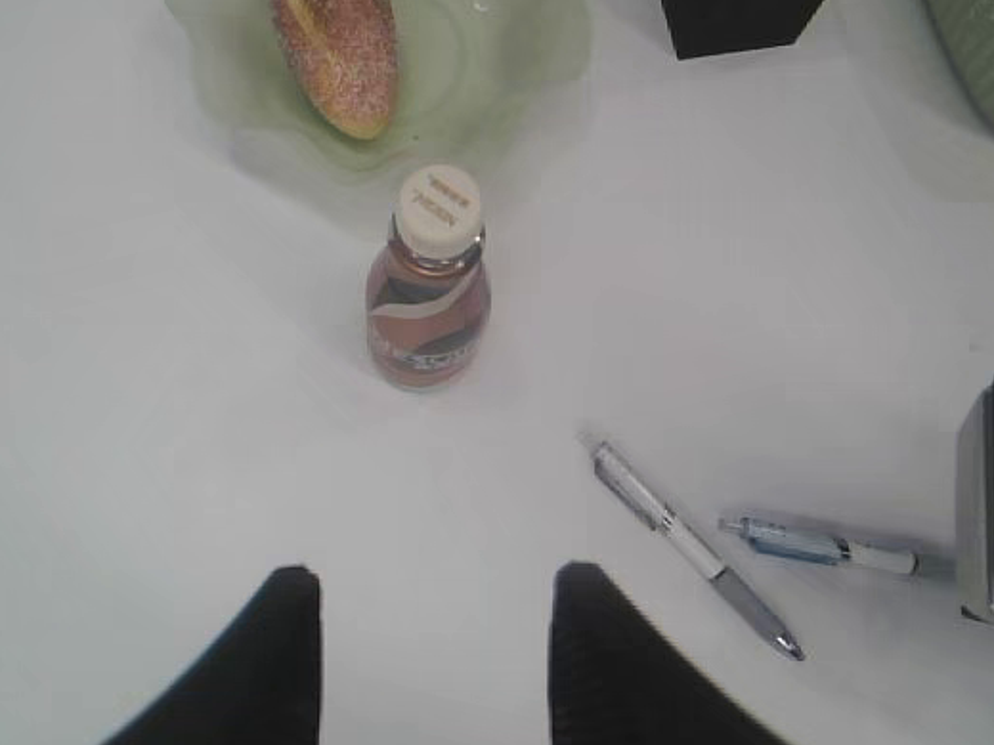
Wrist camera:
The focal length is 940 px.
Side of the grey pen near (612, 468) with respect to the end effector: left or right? right
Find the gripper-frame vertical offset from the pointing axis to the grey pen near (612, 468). down: 13.6 cm
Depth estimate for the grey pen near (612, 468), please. 47.3 cm
